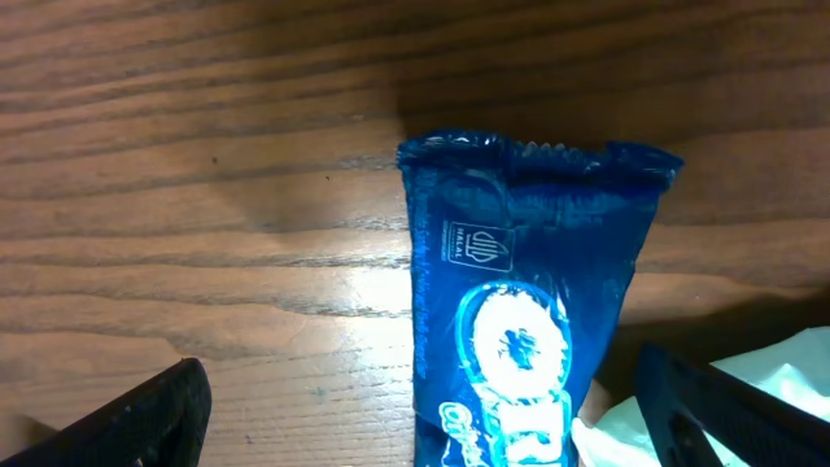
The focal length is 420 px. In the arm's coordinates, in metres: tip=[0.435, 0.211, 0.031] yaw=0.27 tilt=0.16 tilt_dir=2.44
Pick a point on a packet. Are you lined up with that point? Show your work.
Packet: pixel (520, 323)
Where the gripper would land: (417, 341)
Gap right in the image ≈ 0.025 m
Gap up in the image ≈ 0.011 m
Image right, in the arm's axes = (cos(yaw), sin(yaw)) = (cos(0.27), sin(0.27)) = (0.964, 0.267)
Image up, in the arm's axes = (-sin(yaw), cos(yaw)) = (-0.267, 0.964)
Move = gap right × image right + gap up × image up = 0.025 × (0.964, 0.267) + 0.011 × (-0.267, 0.964) = (0.021, 0.017) m
New position = tip + move = (0.435, 0.211) + (0.021, 0.017) = (0.456, 0.228) m
Length of the move = √(0.021² + 0.017²) = 0.027 m
Lined up (within 0.02 m)? 0.027 ≥ 0.02, so no
